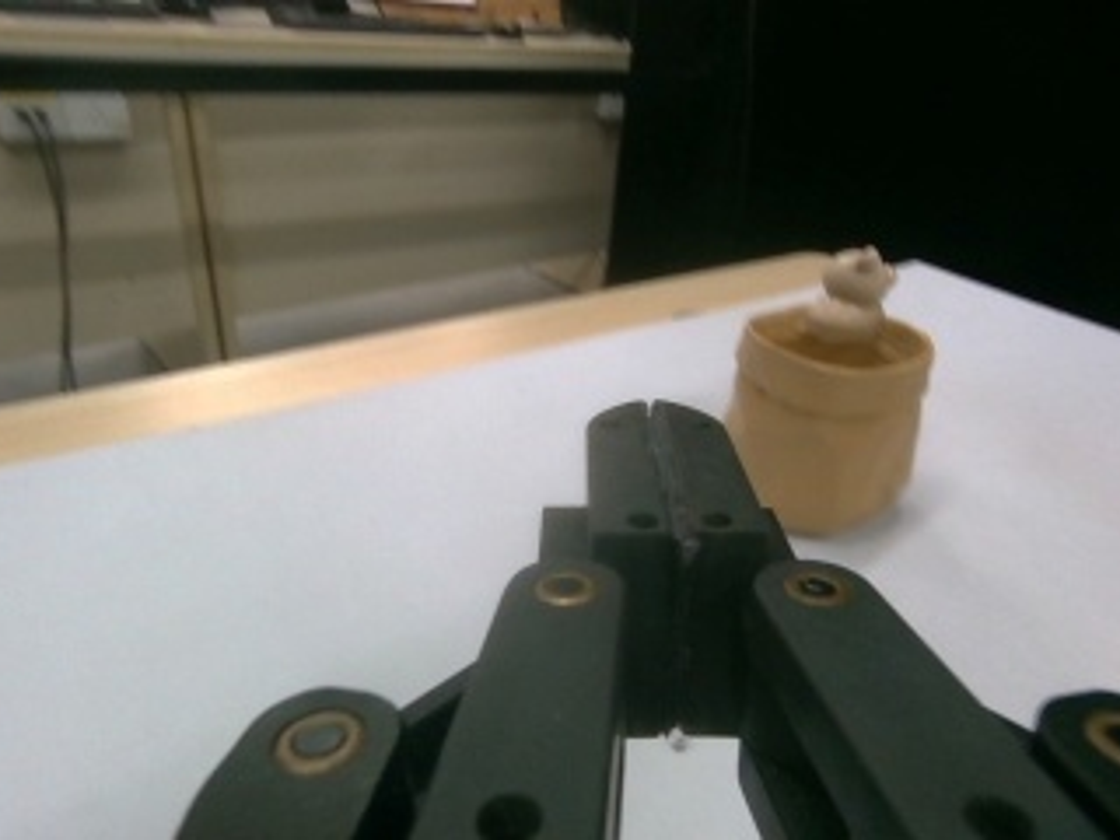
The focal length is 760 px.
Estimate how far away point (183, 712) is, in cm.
21.4
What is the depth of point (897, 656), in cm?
6.1
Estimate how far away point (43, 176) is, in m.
1.11
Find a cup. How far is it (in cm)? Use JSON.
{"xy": [831, 421], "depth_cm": 28.2}
